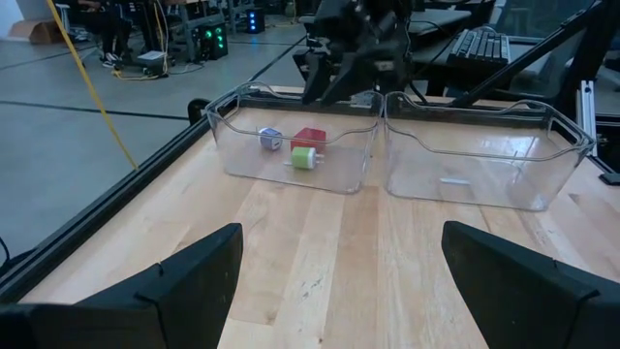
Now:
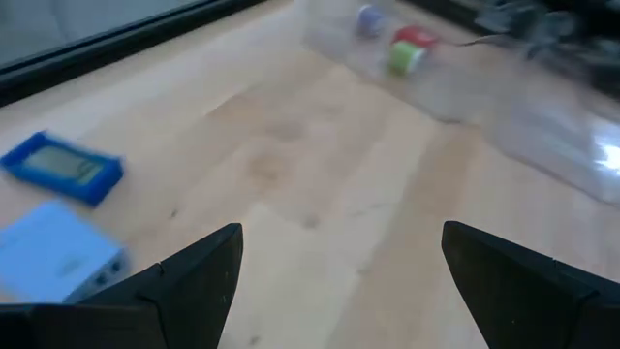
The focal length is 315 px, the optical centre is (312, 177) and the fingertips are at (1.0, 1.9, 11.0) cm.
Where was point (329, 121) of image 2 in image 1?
[262, 227]
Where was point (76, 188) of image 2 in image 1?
out of view
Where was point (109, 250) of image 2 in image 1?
out of view
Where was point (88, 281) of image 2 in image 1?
out of view
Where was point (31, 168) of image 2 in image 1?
out of view
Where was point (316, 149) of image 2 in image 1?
[258, 255]
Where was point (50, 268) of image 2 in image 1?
out of view
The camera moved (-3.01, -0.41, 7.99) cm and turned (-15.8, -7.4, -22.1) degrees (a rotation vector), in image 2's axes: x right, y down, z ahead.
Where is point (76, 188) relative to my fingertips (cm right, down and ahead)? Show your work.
Same point in image 1: out of view, so can't triangulate
Depth: about 21.0 cm
Right of the camera: about -16.0 cm
Down from the camera: about 0.7 cm
Offset = (right, down, depth) - fingertips = (-16.0, 0.7, 21.0) - (1.0, 1.9, 11.0) = (-17.0, -1.2, 10.0) cm
If I closed now, would that point be between the fingertips? no
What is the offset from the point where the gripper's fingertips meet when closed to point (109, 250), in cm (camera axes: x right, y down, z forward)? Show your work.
Same point in image 1: out of view, so can't triangulate
Depth: about 17.7 cm
Right of the camera = (x - centre x) * depth / focal length = (109 - 312) * 17.7 / 315 = -11.4 cm
Down from the camera = (y - centre y) * depth / focal length = (250 - 177) * 17.7 / 315 = 4.1 cm
Offset = (right, down, depth) - fingertips = (-11.4, 4.1, 17.7) - (1.0, 1.9, 11.0) = (-12.4, 2.2, 6.7) cm
If I closed now, would that point be between the fingertips? no
